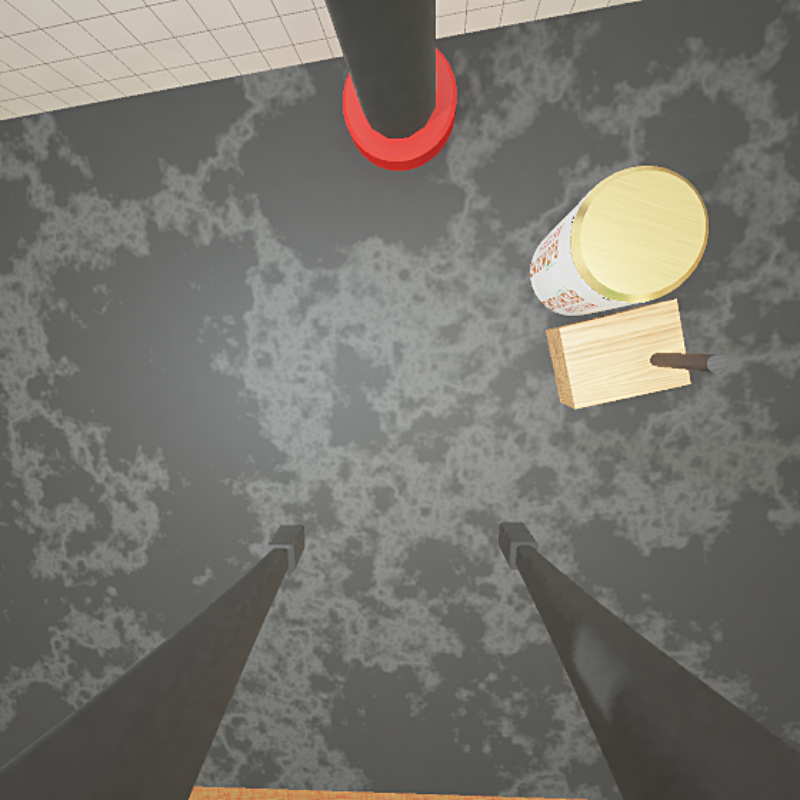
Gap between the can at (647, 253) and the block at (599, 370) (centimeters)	0.5
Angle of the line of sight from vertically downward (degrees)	10
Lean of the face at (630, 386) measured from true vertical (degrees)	90
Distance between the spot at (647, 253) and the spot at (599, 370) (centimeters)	10.0
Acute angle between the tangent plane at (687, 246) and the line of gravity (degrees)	90
